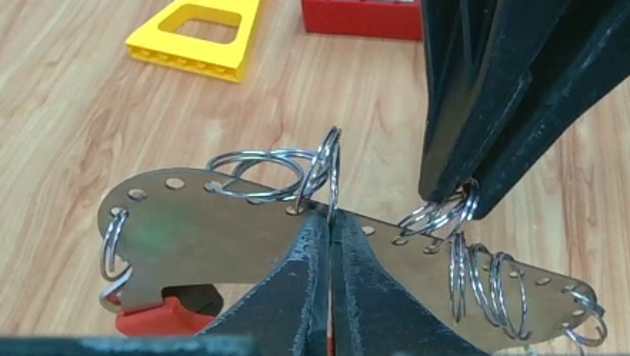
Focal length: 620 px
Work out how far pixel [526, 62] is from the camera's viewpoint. approximately 5.3 inches
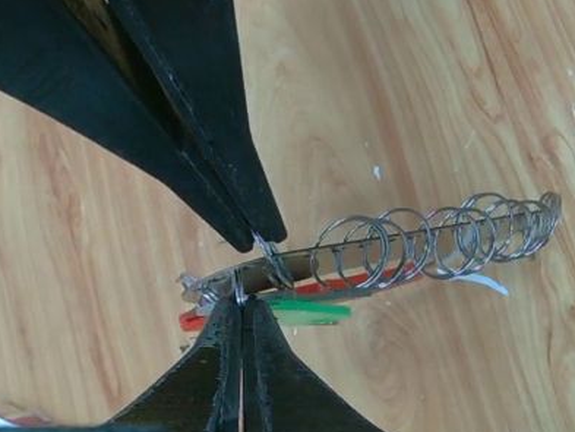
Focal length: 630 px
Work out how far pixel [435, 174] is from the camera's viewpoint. approximately 12.3 inches
